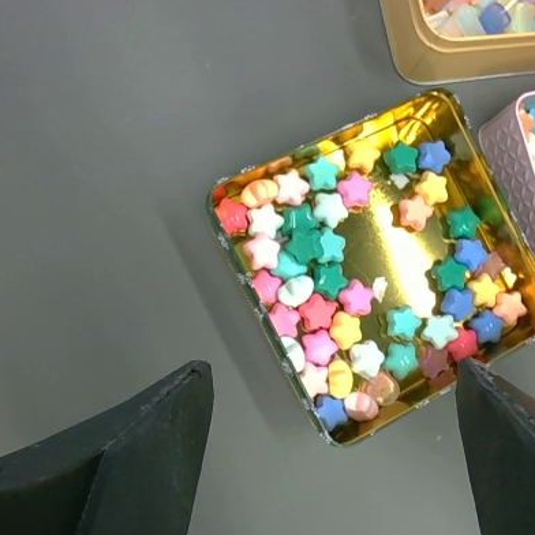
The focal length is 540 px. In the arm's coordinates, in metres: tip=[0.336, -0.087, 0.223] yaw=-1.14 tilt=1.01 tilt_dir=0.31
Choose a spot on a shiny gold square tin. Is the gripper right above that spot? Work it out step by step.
Shiny gold square tin: at (393, 253)
Where the gripper would land: (283, 374)
Offset right in the picture ≈ 0.078 m
Offset up in the picture ≈ 0.082 m
Picture right, in the arm's axes = (cos(yaw), sin(yaw)) = (cos(-1.14), sin(-1.14)) = (0.418, -0.909)
Picture up, in the arm's axes = (-sin(yaw), cos(yaw)) = (0.909, 0.418)
Move = offset right · picture right + offset up · picture up = 0.078 · (0.418, -0.909) + 0.082 · (0.909, 0.418) = (0.107, -0.037) m
New position = tip + move = (0.336, -0.087) + (0.107, -0.037) = (0.443, -0.124) m
Length of the move = √(0.107² + (-0.037)²) = 0.113 m
Lined up (within 0.02 m)? 0.113 ≥ 0.02, so no
